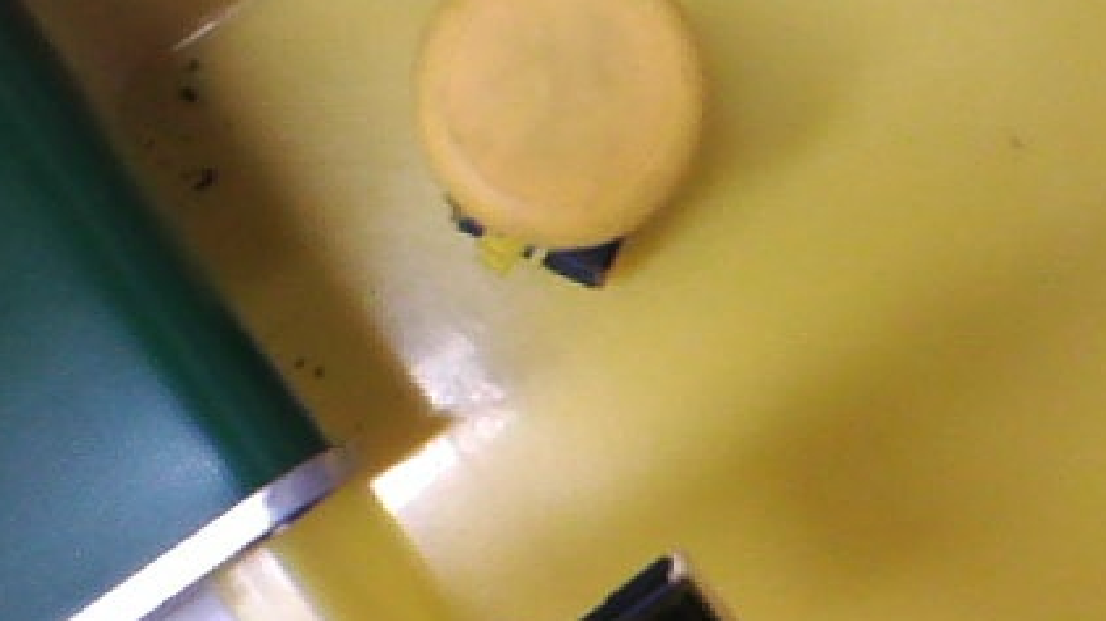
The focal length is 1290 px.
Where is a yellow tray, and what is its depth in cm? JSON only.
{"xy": [1041, 365], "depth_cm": 24.7}
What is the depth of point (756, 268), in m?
0.243
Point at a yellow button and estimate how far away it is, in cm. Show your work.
Position in the image: (559, 69)
Opposite edges: (418, 94), (703, 94)
Size in pixels = 703 - 418 = 285 px
Actual size ≈ 3.7 cm
Distance from the camera = focal length * actual size / size in pixels = 1290 * 3.7 / 285 = 16.7 cm
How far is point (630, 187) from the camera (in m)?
0.168
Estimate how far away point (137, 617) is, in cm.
17.5
